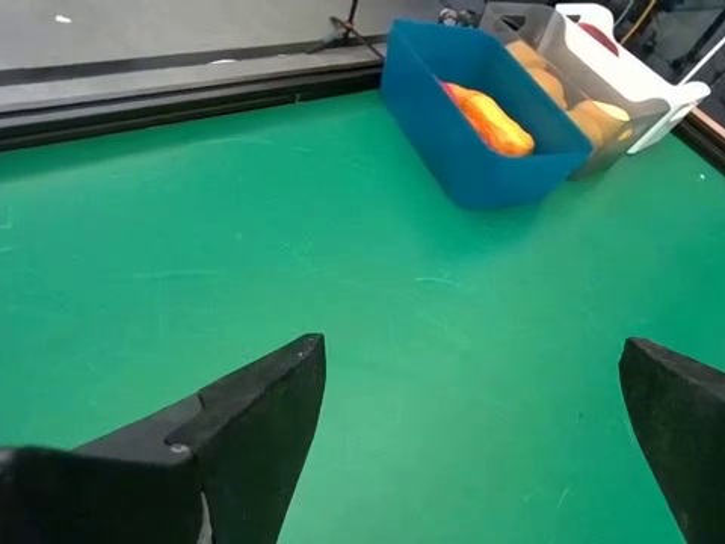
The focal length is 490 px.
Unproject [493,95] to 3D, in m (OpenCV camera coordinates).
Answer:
(0.134, -0.180, 0.490)

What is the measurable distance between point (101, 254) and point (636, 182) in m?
0.53

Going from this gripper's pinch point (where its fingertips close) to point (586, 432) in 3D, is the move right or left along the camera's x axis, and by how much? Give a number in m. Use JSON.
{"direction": "right", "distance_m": 0.125}

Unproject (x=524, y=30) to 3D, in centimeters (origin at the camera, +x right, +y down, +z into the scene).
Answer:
(19.5, -28.9, 57.0)

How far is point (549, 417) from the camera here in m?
0.30

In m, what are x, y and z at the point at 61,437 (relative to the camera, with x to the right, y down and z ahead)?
(-0.131, 0.072, 0.227)

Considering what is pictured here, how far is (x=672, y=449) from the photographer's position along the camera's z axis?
0.252ft

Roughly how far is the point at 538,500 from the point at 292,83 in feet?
1.18

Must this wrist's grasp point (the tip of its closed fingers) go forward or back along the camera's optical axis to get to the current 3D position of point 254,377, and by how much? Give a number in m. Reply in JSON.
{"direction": "back", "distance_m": 0.019}

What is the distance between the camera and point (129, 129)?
1.162 feet

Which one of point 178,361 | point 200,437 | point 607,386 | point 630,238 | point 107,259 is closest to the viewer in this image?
point 200,437

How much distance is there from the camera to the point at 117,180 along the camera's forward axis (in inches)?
12.75

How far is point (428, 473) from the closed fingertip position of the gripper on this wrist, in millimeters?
177

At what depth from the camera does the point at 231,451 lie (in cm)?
7.6

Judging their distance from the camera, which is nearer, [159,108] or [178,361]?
[178,361]

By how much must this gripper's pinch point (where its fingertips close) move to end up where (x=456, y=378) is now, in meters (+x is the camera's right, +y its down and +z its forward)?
(0.038, 0.047, 0.195)

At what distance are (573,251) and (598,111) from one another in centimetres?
17.0

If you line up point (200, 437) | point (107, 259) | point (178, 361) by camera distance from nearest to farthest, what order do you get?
1. point (200, 437)
2. point (178, 361)
3. point (107, 259)

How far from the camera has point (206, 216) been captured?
0.33 m

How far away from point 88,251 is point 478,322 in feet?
0.79

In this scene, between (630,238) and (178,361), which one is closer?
(178,361)

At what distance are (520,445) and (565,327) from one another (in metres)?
0.11

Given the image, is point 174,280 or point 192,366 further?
point 174,280

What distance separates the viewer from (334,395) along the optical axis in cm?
27.5

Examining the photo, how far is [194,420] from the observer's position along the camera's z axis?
0.07 m

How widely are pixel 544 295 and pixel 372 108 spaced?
0.23 m

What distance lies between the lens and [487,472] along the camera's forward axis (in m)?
0.27
